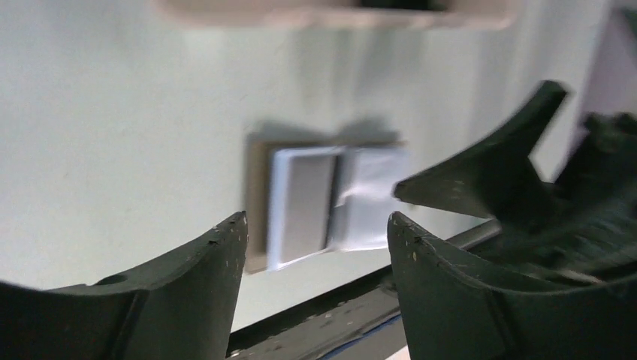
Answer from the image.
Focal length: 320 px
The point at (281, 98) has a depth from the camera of 0.23 meters.
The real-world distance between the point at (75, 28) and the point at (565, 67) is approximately 0.61 meters.
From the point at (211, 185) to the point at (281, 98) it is 0.08 meters.
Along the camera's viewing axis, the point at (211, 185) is 0.22 meters out.
